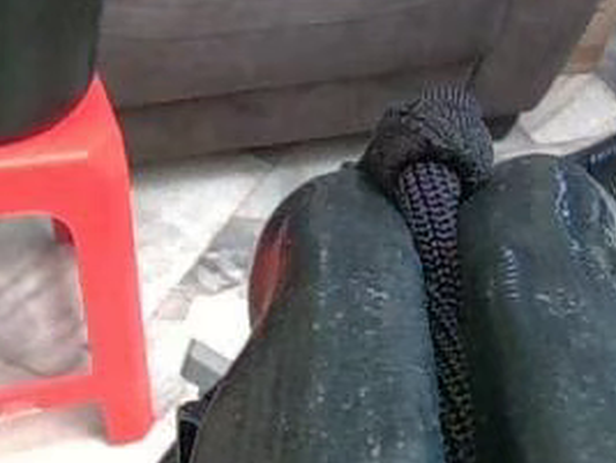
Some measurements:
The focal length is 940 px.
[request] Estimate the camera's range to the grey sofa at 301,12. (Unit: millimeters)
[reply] Approximately 1116 millimeters.
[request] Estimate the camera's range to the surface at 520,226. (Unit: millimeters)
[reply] Approximately 79 millimeters.
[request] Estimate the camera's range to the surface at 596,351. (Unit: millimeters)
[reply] Approximately 63 millimeters.
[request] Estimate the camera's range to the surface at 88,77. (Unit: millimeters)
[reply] Approximately 865 millimeters.
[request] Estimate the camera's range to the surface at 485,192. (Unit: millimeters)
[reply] Approximately 87 millimeters.
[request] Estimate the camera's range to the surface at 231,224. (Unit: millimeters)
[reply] Approximately 1352 millimeters.
